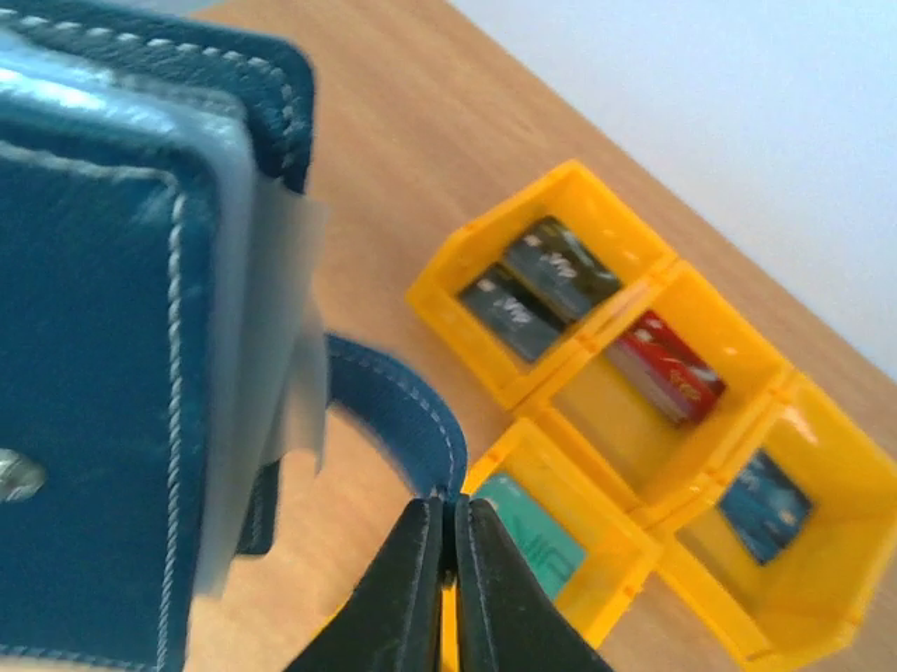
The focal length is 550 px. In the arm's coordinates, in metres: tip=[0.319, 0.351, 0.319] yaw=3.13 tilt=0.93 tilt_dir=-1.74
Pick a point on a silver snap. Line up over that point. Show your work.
Silver snap: pixel (23, 476)
Where the gripper would land: (349, 584)
Offset right in the picture ≈ -0.060 m
Offset up in the picture ≈ 0.002 m
Picture right, in the arm's axes = (cos(yaw), sin(yaw)) = (cos(3.13), sin(3.13)) = (-1.000, 0.012)
Picture up, in the arm's axes = (-sin(yaw), cos(yaw)) = (-0.012, -1.000)
Move = offset right · picture right + offset up · picture up = -0.060 · (-1.000, 0.012) + 0.002 · (-0.012, -1.000) = (0.060, -0.003) m
Goal = tip + move = (0.319, 0.351) + (0.060, -0.003) = (0.379, 0.348) m
Distance to move = √(0.060² + (-0.003)²) = 0.060 m
Already lined up (within 0.02 m)? 0.060 ≥ 0.02, so no
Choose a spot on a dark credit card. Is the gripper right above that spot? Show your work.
Dark credit card: pixel (547, 258)
Where the gripper would land: (349, 584)
Offset right in the picture ≈ 0.145 m
Offset up in the picture ≈ 0.258 m
Picture right, in the arm's axes = (cos(yaw), sin(yaw)) = (cos(3.13), sin(3.13)) = (-1.000, 0.012)
Picture up, in the arm's axes = (-sin(yaw), cos(yaw)) = (-0.012, -1.000)
Move = offset right · picture right + offset up · picture up = 0.145 · (-1.000, 0.012) + 0.258 · (-0.012, -1.000) = (-0.148, -0.256) m
Goal = tip + move = (0.319, 0.351) + (-0.148, -0.256) = (0.171, 0.095) m
Distance to move = √((-0.148)² + (-0.256)²) = 0.296 m
Lined up (within 0.02 m)? 0.296 ≥ 0.02, so no
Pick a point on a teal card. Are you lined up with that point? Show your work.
Teal card: pixel (550, 549)
Where the gripper would land: (349, 584)
Offset right in the picture ≈ 0.140 m
Offset up in the picture ≈ 0.026 m
Picture right, in the arm's axes = (cos(yaw), sin(yaw)) = (cos(3.13), sin(3.13)) = (-1.000, 0.012)
Picture up, in the arm's axes = (-sin(yaw), cos(yaw)) = (-0.012, -1.000)
Move = offset right · picture right + offset up · picture up = 0.140 · (-1.000, 0.012) + 0.026 · (-0.012, -1.000) = (-0.140, -0.024) m
Goal = tip + move = (0.319, 0.351) + (-0.140, -0.024) = (0.179, 0.327) m
Distance to move = √((-0.140)² + (-0.024)²) = 0.142 m
Lined up (within 0.02 m)? 0.142 ≥ 0.02, so no
